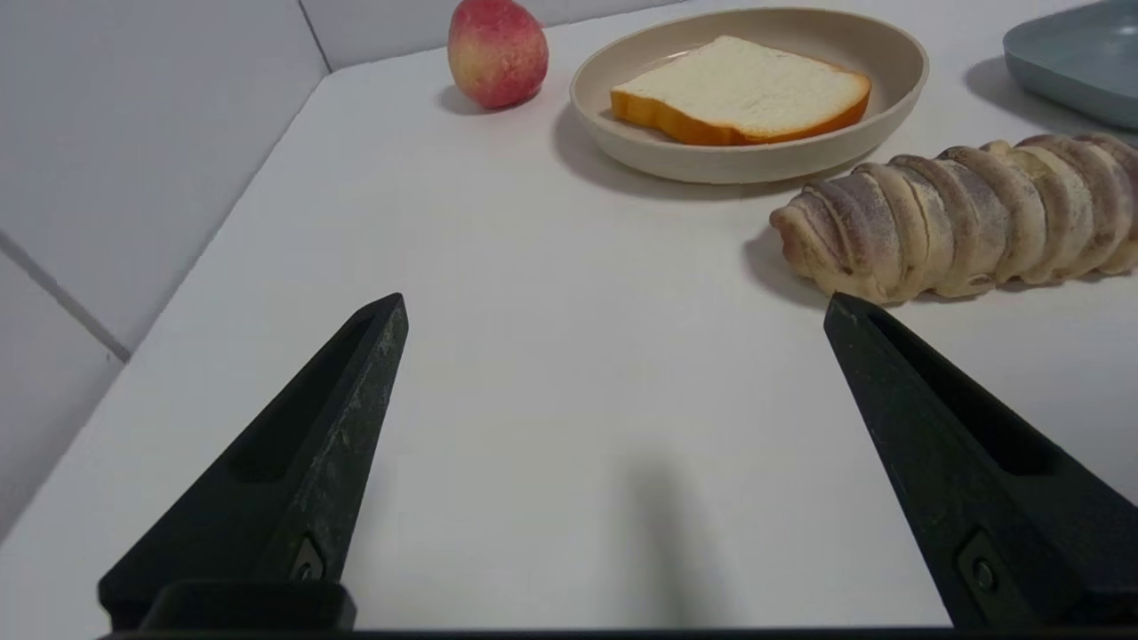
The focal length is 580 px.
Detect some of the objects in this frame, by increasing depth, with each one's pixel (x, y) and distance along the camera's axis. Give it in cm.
beige segmented toy: [964, 220], 21.5 cm
blue-gray plate: [1085, 60], 34.2 cm
beige bowl: [896, 64], 34.9 cm
bread slice: [727, 91], 34.9 cm
red peach: [498, 52], 40.7 cm

